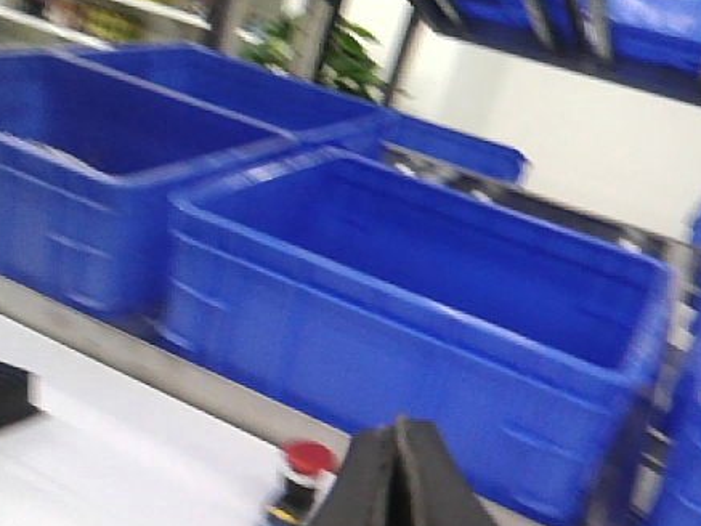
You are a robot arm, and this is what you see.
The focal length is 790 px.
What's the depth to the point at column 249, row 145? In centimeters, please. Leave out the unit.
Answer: 100.8
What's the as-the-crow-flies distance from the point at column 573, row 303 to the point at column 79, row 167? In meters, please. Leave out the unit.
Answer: 0.535
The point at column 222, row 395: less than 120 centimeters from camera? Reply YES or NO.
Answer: YES
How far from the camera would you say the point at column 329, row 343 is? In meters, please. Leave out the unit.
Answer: 0.673
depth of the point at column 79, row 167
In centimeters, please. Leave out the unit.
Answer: 73.8
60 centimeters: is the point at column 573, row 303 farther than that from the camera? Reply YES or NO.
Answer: YES
